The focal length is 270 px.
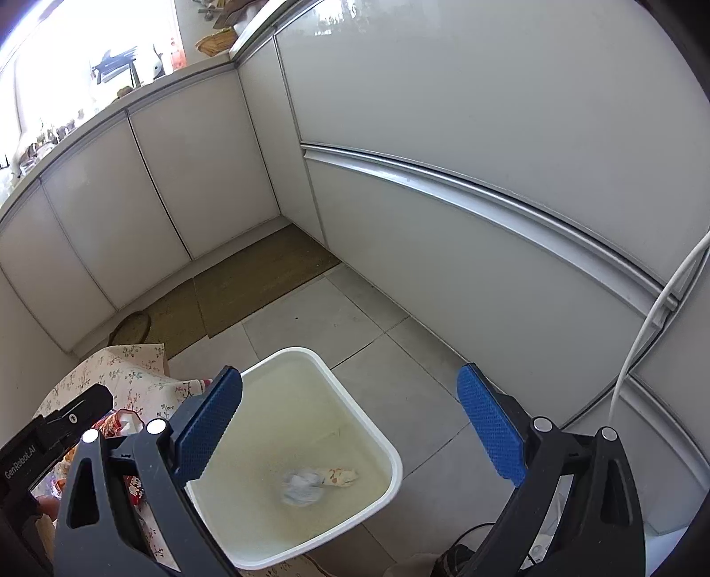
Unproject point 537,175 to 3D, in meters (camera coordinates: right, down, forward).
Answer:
(0.173, -0.109, 0.192)

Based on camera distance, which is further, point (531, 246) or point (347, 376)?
point (347, 376)

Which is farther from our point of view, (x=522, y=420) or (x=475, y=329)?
(x=475, y=329)

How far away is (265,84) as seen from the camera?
0.538 metres

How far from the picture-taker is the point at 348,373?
0.584 metres

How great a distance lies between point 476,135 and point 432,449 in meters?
0.496

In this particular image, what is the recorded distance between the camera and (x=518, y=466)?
5.5 cm

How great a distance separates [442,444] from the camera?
17.09 inches

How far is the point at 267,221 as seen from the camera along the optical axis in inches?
40.96

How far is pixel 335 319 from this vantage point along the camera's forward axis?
2.319 ft

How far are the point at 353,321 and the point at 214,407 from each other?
2.015 ft

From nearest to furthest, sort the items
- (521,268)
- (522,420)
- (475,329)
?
1. (522,420)
2. (521,268)
3. (475,329)

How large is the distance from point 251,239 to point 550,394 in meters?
1.073

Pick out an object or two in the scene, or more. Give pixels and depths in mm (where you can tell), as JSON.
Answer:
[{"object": "white cable", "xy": [639, 337]}, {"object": "wad", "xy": [310, 482], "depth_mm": 389}]

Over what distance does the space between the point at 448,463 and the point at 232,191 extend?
1.023 metres

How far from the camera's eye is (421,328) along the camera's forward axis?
635mm

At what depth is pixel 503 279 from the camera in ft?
0.966

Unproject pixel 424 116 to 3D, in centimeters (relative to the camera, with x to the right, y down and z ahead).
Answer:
(8.7, -20.8, 26.5)
